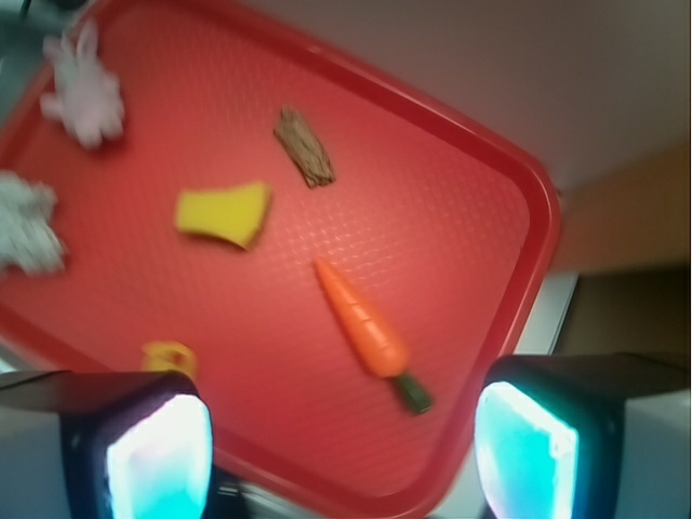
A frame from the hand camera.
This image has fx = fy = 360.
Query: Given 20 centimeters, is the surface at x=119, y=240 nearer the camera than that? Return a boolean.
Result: False
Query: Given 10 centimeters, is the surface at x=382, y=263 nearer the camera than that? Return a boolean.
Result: False
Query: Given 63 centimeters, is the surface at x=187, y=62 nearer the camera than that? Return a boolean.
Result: True
